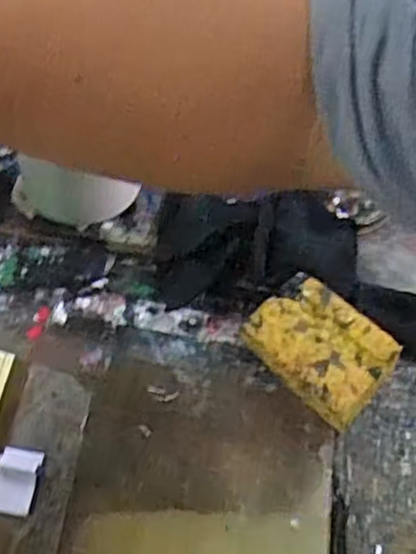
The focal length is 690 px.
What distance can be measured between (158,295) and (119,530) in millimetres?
174

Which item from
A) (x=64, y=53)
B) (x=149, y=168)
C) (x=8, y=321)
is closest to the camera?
(x=64, y=53)

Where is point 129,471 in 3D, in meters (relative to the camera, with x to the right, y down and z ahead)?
(-0.054, 0.129, 0.470)

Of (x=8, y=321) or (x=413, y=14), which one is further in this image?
(x=8, y=321)

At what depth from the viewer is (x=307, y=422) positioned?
1.625 ft

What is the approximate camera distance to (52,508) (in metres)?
0.449

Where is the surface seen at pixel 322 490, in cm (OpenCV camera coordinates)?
(7.4, 13.8, 47.3)

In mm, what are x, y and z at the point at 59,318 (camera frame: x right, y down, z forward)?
(-115, 31, 526)

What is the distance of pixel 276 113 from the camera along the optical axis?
0.253 metres

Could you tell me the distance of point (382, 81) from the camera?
0.237m

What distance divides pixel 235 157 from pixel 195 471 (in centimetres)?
27.6

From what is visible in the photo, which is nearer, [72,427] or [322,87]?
[322,87]

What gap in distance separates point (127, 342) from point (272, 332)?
0.109 meters

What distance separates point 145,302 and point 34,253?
10.2cm

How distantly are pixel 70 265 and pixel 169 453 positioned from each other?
17.0 cm

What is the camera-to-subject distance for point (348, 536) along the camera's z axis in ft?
1.504

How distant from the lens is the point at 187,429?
0.488 meters

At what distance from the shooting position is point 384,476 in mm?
482

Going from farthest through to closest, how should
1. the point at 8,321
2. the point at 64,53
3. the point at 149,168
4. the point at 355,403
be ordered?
the point at 8,321 → the point at 355,403 → the point at 149,168 → the point at 64,53

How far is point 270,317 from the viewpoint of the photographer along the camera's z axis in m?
0.505

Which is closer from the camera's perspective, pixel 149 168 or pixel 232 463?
pixel 149 168

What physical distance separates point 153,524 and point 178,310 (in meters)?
0.156

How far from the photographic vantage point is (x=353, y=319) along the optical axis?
50.0cm
